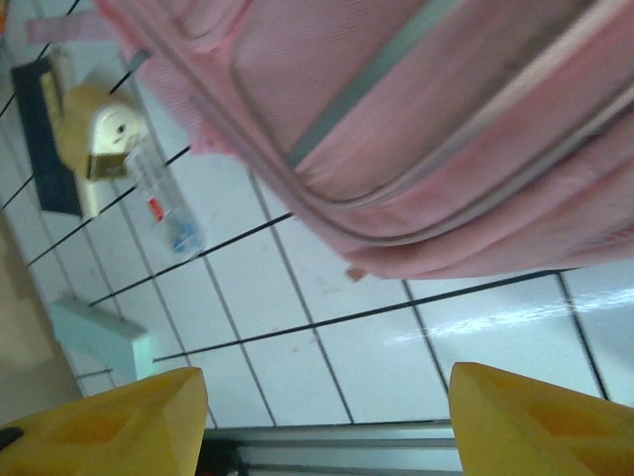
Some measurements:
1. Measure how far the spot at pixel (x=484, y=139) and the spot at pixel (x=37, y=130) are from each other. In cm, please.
55.2 cm.
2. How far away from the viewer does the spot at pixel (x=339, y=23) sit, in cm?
21.1 cm.
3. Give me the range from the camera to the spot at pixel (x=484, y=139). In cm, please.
17.8 cm.
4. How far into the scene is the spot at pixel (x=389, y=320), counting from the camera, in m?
0.313 m.
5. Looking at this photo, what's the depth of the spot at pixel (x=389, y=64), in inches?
7.1 in.
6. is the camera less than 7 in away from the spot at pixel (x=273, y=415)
No.
